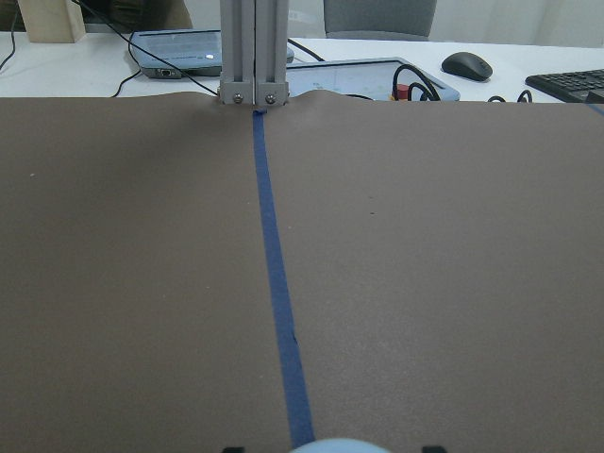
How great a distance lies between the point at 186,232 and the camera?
0.925 ft

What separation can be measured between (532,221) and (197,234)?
0.777ft

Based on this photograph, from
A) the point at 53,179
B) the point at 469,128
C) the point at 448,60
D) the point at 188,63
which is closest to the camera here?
the point at 53,179

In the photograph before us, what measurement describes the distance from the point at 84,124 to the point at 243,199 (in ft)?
0.62

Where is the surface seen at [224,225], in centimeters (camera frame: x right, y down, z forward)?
(-5.2, -0.2, 29.1)

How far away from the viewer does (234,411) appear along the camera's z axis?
0.19 m

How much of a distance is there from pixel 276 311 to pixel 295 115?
0.837 feet

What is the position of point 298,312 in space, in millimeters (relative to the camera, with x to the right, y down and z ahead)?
(-2, 45, 234)

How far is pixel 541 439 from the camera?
18.5cm

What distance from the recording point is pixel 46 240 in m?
0.27

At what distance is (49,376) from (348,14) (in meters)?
1.61

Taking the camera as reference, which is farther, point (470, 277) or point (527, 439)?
point (470, 277)

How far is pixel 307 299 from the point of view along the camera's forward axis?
0.794 feet

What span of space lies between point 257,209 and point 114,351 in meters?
0.14

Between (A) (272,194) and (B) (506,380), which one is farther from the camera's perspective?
(A) (272,194)

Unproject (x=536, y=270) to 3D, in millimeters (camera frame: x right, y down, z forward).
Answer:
(147, 26, 274)

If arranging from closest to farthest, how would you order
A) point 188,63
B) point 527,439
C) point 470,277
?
point 527,439 → point 470,277 → point 188,63

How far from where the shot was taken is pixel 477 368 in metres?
0.21

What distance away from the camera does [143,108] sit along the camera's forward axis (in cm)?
43.0

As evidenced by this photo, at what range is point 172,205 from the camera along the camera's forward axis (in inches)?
11.99

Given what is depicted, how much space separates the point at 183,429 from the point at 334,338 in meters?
0.08

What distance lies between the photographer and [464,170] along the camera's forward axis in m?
0.37

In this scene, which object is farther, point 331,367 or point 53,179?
point 53,179
